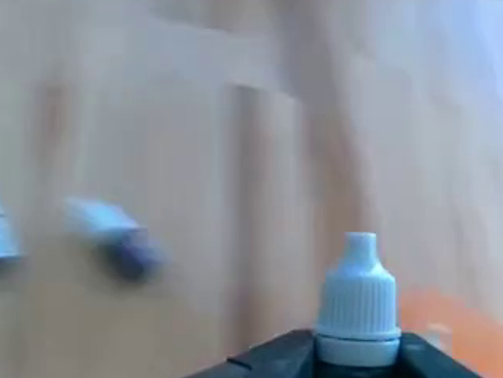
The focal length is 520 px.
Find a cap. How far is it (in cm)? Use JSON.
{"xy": [357, 332], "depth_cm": 9.5}
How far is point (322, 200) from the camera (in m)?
0.303
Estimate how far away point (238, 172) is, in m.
0.288
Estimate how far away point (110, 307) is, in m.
0.236
